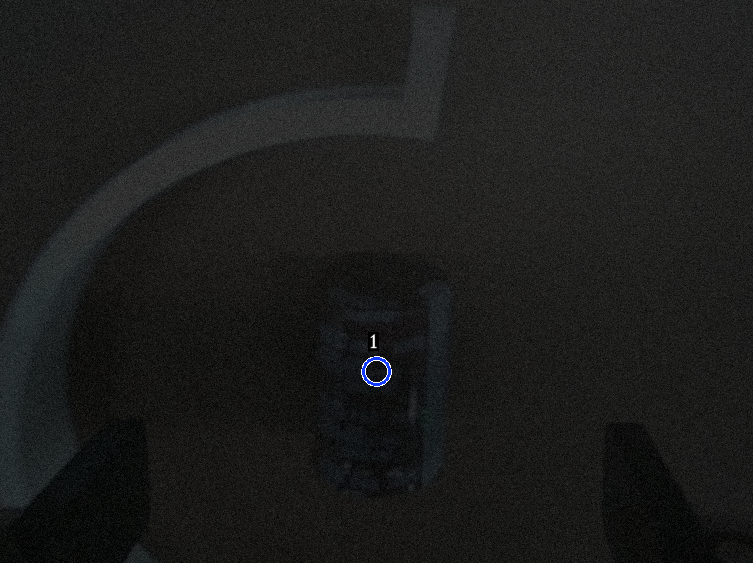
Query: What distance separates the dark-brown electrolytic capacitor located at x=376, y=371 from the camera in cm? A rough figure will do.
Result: 16
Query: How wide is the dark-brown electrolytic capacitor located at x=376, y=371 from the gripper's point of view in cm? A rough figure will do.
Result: 3
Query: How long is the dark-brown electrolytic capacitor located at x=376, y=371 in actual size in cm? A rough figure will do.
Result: 5
